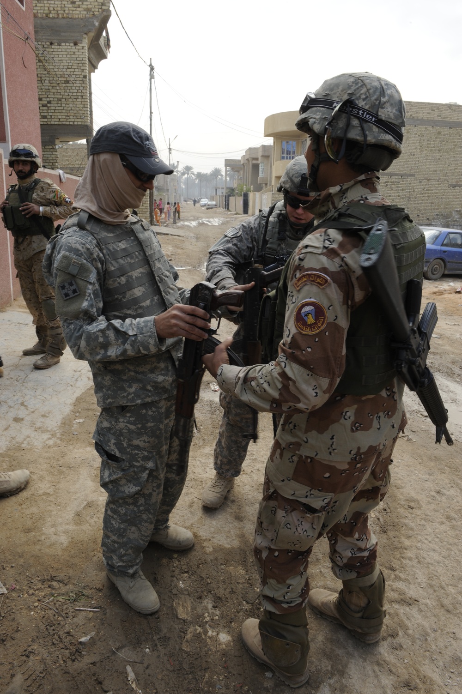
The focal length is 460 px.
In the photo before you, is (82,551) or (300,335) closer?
(300,335)

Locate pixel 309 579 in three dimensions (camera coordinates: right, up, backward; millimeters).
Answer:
(424, -1260, -2486)

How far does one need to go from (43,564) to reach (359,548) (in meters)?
1.61

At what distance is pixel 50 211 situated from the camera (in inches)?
193

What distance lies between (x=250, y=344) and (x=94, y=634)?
154 centimetres

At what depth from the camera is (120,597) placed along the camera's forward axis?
7.27 feet

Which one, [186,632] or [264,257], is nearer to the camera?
[186,632]

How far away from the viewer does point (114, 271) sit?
1877mm

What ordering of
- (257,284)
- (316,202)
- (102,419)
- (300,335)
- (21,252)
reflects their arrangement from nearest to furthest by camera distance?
(300,335) → (316,202) → (102,419) → (257,284) → (21,252)

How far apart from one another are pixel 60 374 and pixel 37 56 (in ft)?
48.5

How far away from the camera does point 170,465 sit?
7.61 ft

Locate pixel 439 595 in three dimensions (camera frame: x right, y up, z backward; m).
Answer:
(1.08, -1.29, -2.38)

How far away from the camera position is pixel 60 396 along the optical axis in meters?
4.32

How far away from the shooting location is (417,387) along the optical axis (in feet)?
5.75

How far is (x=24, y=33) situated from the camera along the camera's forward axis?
30.1ft

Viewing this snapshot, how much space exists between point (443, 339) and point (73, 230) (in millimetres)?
6899

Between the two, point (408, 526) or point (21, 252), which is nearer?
point (408, 526)

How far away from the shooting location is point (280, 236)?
296 centimetres

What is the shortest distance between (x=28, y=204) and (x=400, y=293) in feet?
14.6

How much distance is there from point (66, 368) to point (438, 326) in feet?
21.0

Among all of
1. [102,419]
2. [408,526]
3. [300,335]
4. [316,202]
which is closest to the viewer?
[300,335]

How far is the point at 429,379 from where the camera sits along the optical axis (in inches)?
70.5

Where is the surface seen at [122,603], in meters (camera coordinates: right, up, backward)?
(-0.52, -1.22, -2.18)
